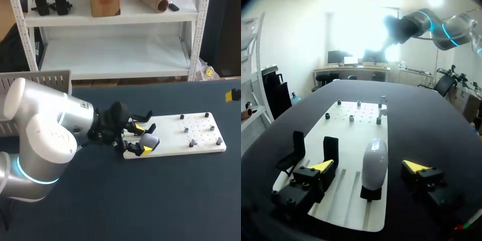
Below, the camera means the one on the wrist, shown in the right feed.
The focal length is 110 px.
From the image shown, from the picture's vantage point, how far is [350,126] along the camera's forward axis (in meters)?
0.220

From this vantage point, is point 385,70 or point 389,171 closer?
point 389,171

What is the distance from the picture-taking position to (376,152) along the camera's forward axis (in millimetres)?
89

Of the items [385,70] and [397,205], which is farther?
[385,70]

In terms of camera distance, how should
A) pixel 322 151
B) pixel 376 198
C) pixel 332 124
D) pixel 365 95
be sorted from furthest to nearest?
1. pixel 365 95
2. pixel 332 124
3. pixel 322 151
4. pixel 376 198

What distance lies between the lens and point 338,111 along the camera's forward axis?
0.905 feet

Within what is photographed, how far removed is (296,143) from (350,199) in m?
0.113

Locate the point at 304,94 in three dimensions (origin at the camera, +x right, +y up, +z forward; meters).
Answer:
(-1.290, 0.584, 2.090)

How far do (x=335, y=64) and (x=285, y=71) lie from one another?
4.737 ft

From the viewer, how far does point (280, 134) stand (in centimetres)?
20.3

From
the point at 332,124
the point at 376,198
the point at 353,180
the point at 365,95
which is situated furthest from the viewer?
the point at 365,95

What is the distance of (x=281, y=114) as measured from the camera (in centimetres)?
28.4

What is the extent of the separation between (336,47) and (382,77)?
1.701 metres

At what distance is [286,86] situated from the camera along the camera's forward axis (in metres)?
1.153

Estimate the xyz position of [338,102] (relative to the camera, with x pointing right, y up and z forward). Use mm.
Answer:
(-68, 53, 306)

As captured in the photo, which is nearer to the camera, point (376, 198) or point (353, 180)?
point (376, 198)

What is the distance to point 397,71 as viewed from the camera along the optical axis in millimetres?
2410

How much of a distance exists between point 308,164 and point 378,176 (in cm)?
11.1

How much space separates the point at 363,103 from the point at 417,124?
0.541 feet

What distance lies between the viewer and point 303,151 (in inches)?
5.66

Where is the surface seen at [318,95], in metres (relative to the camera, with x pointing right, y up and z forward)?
(-0.181, 0.104, 0.410)

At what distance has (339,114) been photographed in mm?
261

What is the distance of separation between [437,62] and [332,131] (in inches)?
127.29
